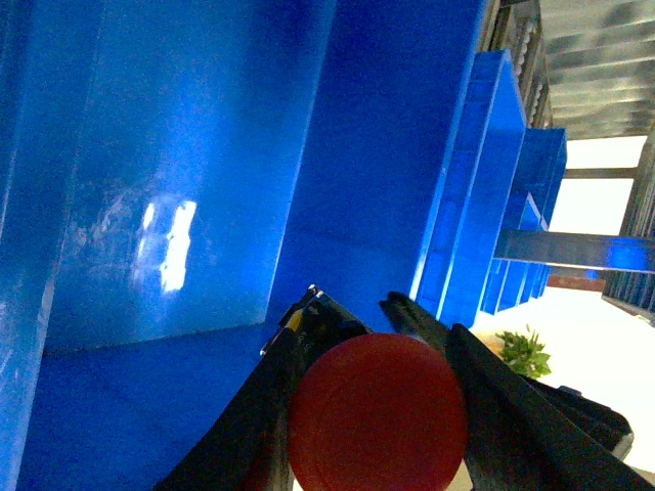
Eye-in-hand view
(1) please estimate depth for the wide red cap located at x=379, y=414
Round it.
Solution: About 8 centimetres.
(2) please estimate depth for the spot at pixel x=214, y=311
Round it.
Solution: About 40 centimetres.
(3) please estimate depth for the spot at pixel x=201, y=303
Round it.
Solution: About 38 centimetres.
